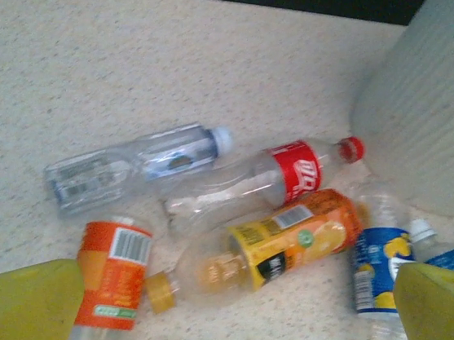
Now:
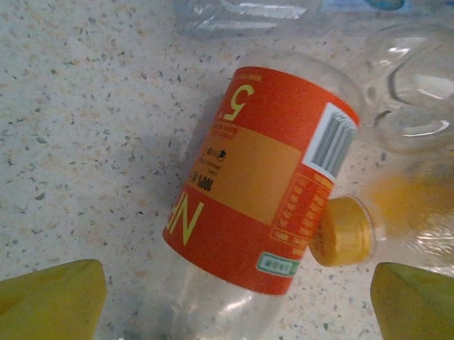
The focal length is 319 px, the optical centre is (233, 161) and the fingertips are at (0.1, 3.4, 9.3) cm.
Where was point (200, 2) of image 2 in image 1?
[65, 203]
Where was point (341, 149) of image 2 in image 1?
[133, 246]
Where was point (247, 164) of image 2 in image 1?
[84, 265]
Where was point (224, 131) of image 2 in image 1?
[78, 255]
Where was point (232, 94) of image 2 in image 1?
[82, 238]
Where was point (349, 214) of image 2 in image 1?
[157, 279]
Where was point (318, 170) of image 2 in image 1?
[119, 258]
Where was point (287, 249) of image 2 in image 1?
[112, 301]
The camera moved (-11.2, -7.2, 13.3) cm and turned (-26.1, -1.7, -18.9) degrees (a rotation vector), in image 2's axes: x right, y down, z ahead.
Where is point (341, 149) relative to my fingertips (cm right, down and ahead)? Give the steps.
Match in image 1: (133, 246)
Lens distortion: small
Without the rotation = (133, 246) rotated by (26.1, 1.7, 18.9) degrees = (145, 65)
Parallax in x = 145 - 341 = -196 px
Pixels from centre = 145 - 233 = -88 px
Depth = (focal length × move right - pixels from centre × move ahead) / parallax = (319 × (-11.2) - (-88) × 13.3) / (-196) = (-3572.8 - (-1170.4)) / (-196) = -2402.4 / (-196) = 12.3 cm
Right of the camera = (x - centre x) × depth / focal length = (341 - 233) × 12.3 / 319 = 4.2 cm
Down from the camera = (y - centre y) × depth / focal length = (149 - 161) × 12.3 / 319 = -0.5 cm
From the fingertips = (right, down, depth) - fingertips = (4.2, -0.5, 12.3) - (0.1, 3.4, 9.3) = (4.1, -3.9, 3.0) cm
Would closing now pinch that exact spot? no
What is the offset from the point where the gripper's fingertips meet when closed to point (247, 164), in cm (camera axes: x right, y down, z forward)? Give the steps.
Match in image 1: (84, 265)
Lens distortion: small
Without the rotation = (84, 265) rotated by (26.1, 1.7, 18.9) degrees = (95, 67)
Parallax in x = 95 - 247 = -152 px
Pixels from centre = 95 - 233 = -138 px
Depth = (focal length × move right - pixels from centre × move ahead) / parallax = (319 × (-11.2) - (-138) × 13.3) / (-152) = (-3572.8 - (-1835.4)) / (-152) = -1737.4 / (-152) = 11.4 cm
Right of the camera = (x - centre x) × depth / focal length = (247 - 233) × 11.4 / 319 = 0.5 cm
Down from the camera = (y - centre y) × depth / focal length = (164 - 161) × 11.4 / 319 = 0.1 cm
From the fingertips = (right, down, depth) - fingertips = (0.5, 0.1, 11.4) - (0.1, 3.4, 9.3) = (0.4, -3.3, 2.1) cm
Would closing now pinch that exact spot? no
